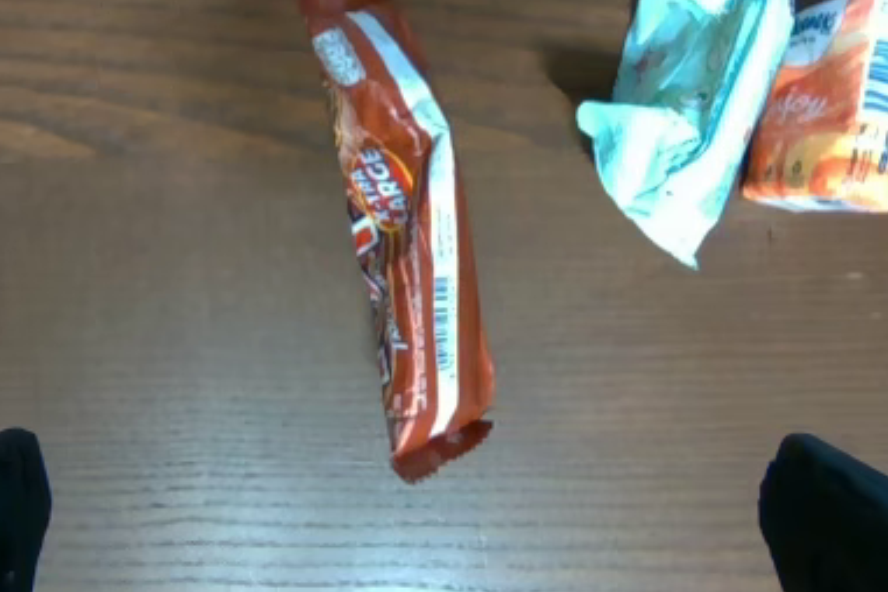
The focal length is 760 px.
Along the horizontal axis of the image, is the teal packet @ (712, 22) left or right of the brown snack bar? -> Right
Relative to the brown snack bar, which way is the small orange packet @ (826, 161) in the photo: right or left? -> Right
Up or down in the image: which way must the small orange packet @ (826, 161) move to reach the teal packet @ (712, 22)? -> Up
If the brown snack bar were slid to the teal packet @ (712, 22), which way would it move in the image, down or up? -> Up
